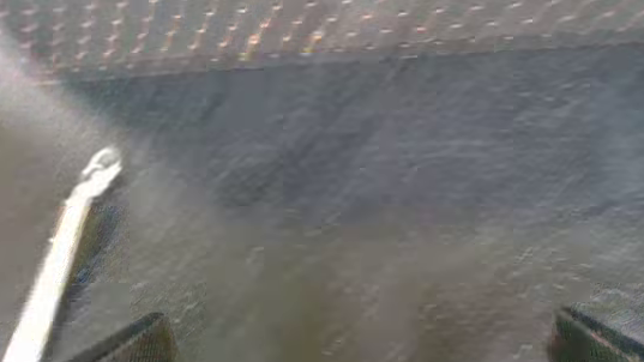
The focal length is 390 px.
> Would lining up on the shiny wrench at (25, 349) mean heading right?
nope
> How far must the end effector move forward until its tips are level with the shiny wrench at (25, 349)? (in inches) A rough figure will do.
3
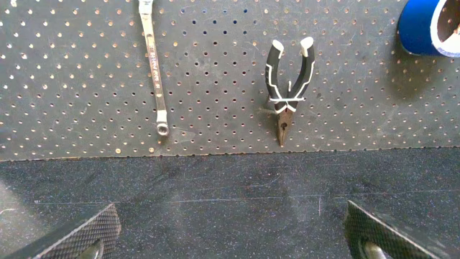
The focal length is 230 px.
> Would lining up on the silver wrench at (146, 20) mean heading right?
nope
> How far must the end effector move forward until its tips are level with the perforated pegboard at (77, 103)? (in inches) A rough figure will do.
9
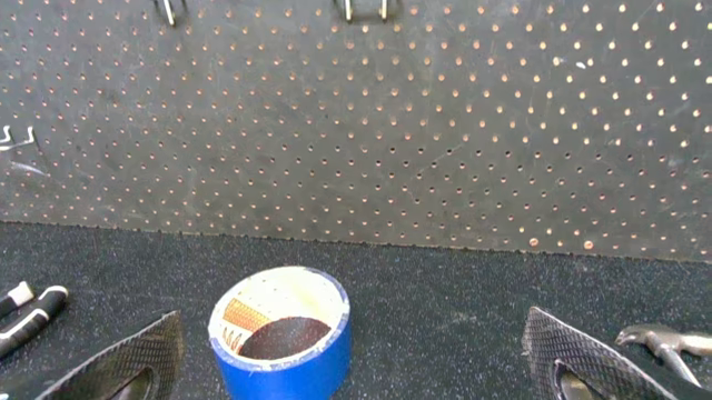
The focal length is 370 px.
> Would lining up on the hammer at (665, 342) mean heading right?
yep
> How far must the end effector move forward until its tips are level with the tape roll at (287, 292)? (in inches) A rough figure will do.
5
